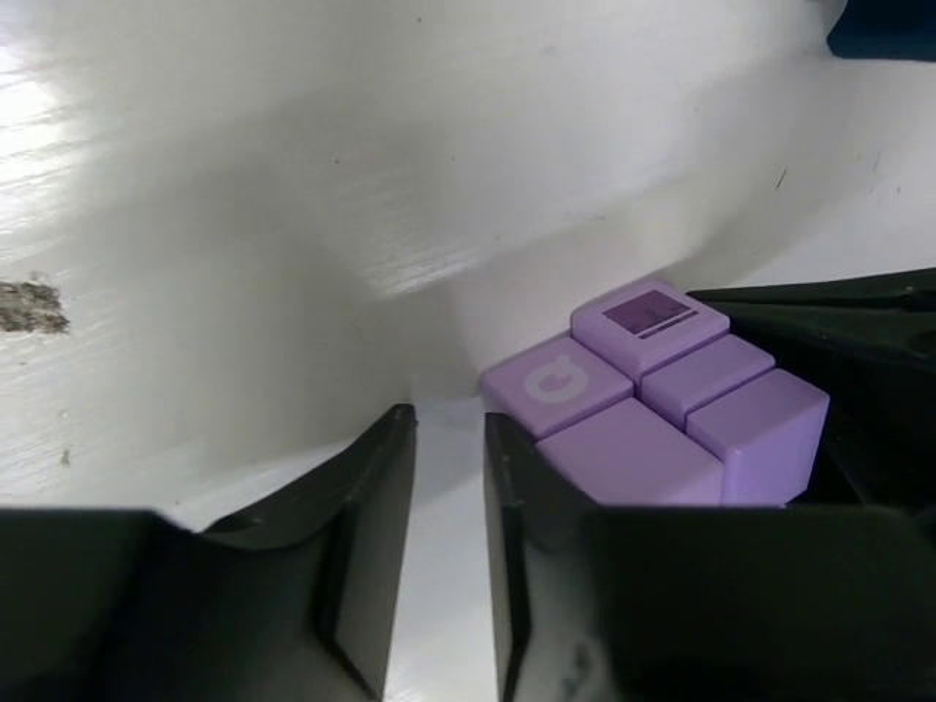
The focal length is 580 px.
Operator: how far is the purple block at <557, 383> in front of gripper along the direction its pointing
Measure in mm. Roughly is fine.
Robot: 5
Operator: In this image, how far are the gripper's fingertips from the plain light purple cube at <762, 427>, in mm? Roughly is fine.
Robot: 74
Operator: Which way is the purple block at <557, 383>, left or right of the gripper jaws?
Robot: right
